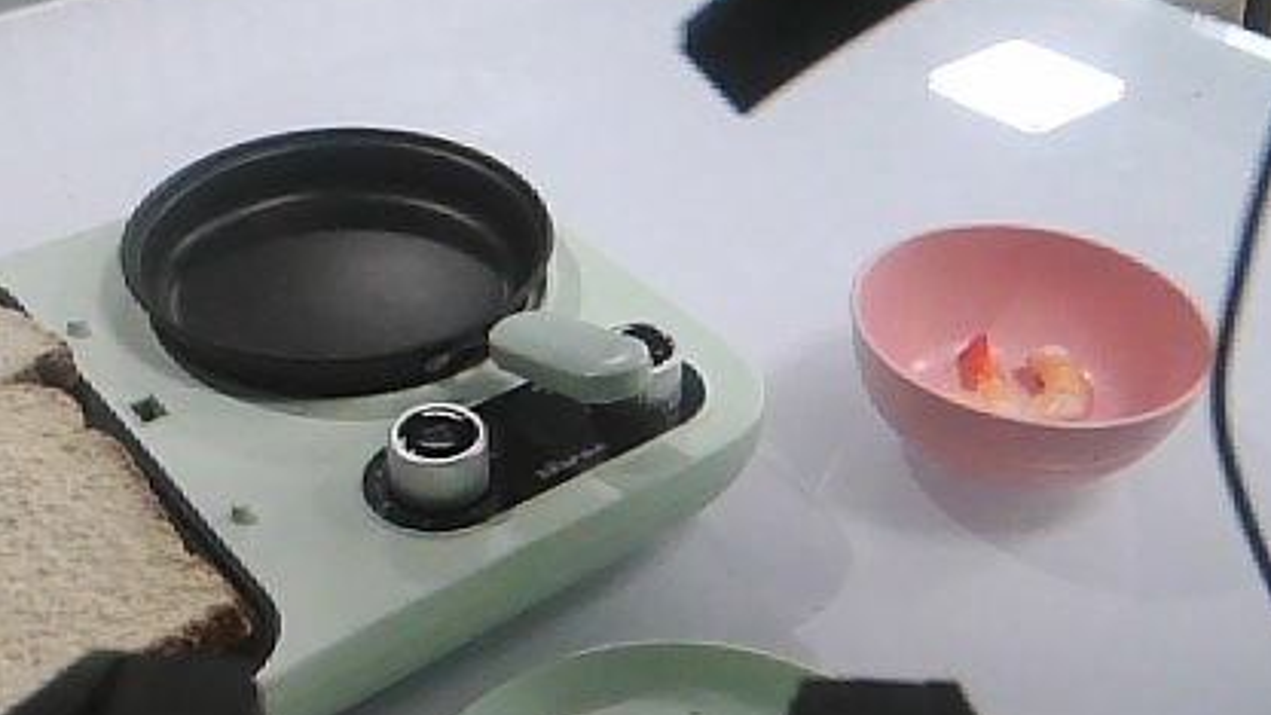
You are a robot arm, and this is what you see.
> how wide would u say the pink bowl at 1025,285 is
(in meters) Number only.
0.13
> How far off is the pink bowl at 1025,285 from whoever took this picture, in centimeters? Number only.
64
